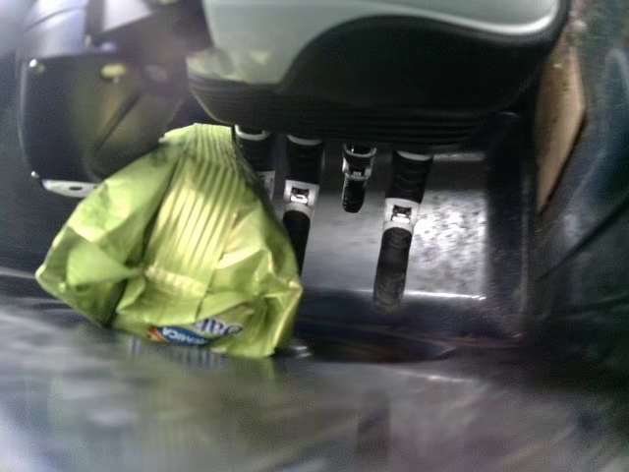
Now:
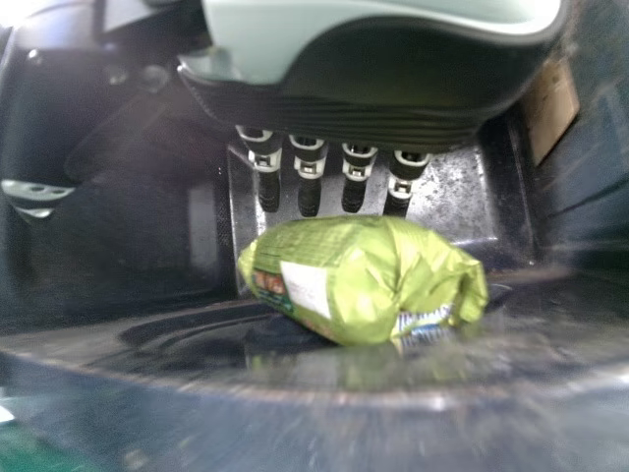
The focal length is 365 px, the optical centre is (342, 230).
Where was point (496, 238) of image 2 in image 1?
[483, 298]
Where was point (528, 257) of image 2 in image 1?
[516, 328]
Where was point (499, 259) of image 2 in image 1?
[480, 323]
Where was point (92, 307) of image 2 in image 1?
[23, 250]
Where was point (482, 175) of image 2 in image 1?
[483, 223]
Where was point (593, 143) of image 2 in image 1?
[598, 152]
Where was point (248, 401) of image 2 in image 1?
out of view
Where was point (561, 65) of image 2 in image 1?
[571, 59]
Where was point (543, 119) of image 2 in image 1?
[551, 148]
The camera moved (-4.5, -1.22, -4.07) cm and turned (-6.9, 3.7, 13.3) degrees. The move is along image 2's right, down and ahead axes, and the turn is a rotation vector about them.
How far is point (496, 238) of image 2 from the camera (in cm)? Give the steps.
Same point in image 1: (483, 298)
Lens distortion: too large to triangulate
Depth by eye ≈ 32.7 cm
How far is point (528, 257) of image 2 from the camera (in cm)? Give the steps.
Same point in image 1: (516, 328)
Lens distortion: too large to triangulate
Depth by eye ≈ 30.4 cm
